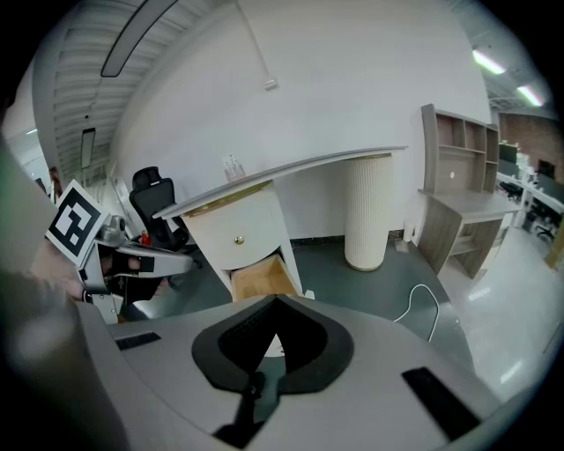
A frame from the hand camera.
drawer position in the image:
<262, 280>
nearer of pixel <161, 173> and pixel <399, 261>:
Pixel <399, 261>
